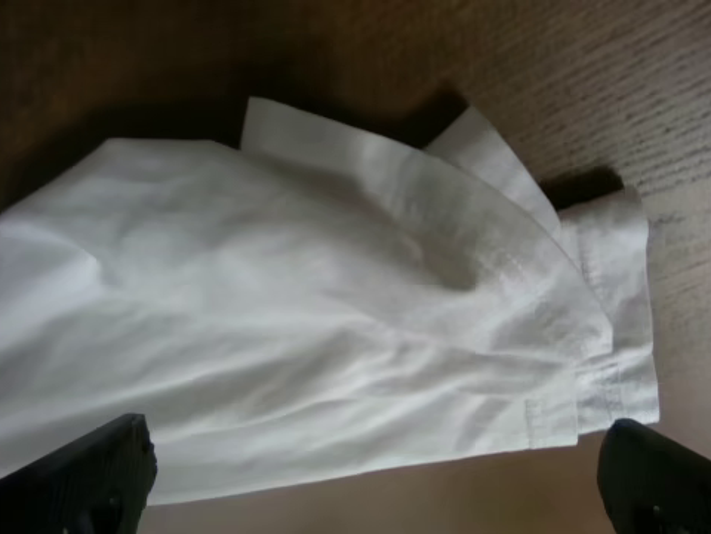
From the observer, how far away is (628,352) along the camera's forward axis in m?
0.188

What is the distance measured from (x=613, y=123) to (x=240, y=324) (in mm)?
145

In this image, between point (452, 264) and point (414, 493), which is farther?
point (414, 493)

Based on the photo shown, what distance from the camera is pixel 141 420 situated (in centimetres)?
9.5

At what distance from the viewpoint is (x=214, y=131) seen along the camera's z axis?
0.509ft

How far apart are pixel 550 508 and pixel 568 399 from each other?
9.6 centimetres

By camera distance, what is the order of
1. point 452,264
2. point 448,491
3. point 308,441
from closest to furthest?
point 452,264, point 308,441, point 448,491

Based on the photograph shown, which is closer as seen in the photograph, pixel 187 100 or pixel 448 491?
pixel 187 100

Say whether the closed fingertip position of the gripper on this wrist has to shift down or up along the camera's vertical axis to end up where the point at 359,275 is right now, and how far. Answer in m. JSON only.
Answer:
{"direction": "up", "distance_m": 0.032}

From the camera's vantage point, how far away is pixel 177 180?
0.512 ft

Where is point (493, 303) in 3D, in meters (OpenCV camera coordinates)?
(0.049, 0.013, 0.166)

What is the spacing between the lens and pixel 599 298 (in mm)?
174

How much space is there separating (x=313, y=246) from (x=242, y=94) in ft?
0.170

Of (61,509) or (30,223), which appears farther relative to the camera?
(30,223)

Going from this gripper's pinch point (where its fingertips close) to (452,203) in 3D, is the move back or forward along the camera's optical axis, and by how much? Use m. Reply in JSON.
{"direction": "forward", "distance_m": 0.058}

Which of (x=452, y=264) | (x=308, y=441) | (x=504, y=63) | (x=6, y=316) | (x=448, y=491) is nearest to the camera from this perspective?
(x=504, y=63)

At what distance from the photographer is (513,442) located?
22.3cm

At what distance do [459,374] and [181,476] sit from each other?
157mm

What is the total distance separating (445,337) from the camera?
0.587 ft

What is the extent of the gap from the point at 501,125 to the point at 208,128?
0.302ft

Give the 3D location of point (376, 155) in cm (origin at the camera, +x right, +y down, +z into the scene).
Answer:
(0.7, -3.5, 14.9)

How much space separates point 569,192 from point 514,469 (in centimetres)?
15.7

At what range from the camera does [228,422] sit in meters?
0.213

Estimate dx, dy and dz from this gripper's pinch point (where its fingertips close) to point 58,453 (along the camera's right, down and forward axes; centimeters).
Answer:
(-5.0, -0.6, -1.9)

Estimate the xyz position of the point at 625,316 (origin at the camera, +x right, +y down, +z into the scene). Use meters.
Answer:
(0.105, 0.019, 0.181)

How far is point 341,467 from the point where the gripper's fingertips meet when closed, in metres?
0.158

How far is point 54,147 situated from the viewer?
0.534 feet
